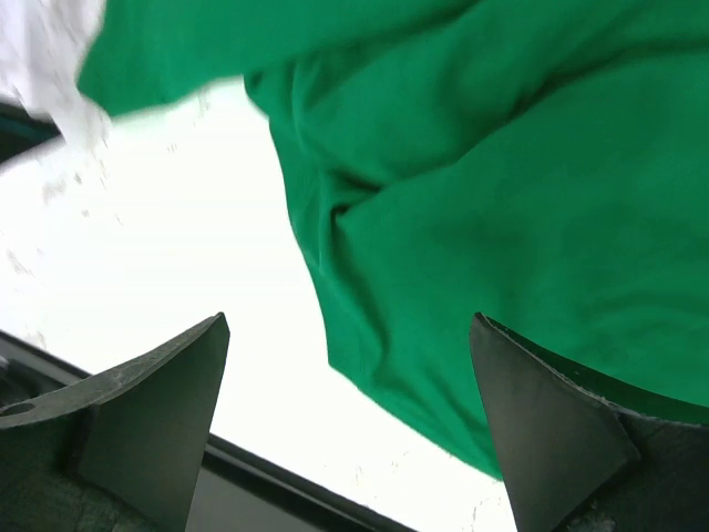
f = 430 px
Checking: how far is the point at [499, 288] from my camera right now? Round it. around 0.19 meters
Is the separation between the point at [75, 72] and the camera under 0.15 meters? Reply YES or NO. NO
